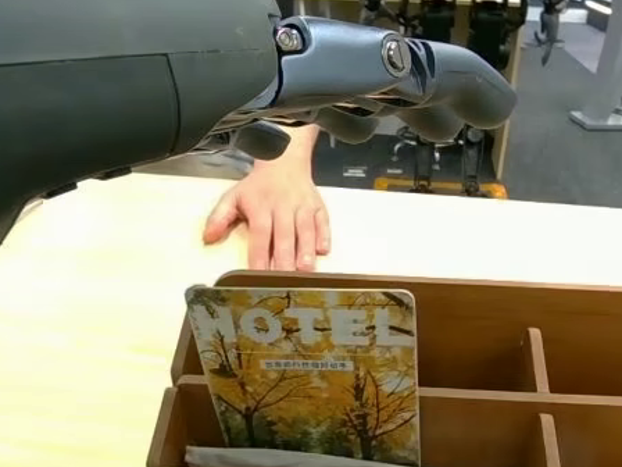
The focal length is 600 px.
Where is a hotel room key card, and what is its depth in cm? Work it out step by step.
Position in the image: (311, 371)
Edges: (203, 365), (416, 378)
Apparent size = √((416 − 203)² + (378 − 365)²) = 213 px
Real size ≈ 4.9 cm
Distance from the camera = focal length × real size ÷ apparent size = 600 × 4.9 ÷ 213 = 13.8 cm
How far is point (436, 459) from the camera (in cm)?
15.5
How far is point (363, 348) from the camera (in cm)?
13.2
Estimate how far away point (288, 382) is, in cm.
14.0
